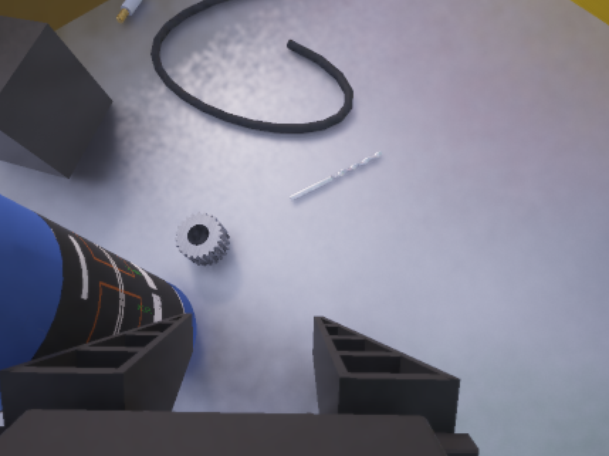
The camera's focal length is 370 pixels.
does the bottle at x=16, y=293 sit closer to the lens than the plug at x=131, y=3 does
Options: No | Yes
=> Yes
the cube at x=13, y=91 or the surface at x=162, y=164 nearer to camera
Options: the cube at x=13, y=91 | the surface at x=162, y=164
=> the cube at x=13, y=91
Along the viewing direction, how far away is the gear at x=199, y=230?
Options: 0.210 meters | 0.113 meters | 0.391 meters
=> 0.210 meters
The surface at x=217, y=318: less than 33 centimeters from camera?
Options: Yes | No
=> Yes
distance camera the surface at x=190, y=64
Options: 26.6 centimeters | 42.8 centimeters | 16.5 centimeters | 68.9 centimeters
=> 26.6 centimeters
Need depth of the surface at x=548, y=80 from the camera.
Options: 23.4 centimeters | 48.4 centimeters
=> 23.4 centimeters
